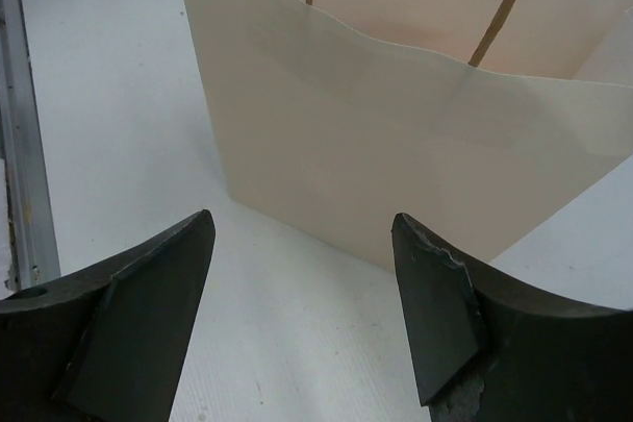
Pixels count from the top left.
Q: Is the bag at (355, 117) right of the gripper or left of it?
A: Looks like right.
Q: What's the approach-axis offset to the bag at (355, 117) from the fingertips?
A: About 9.4 cm.
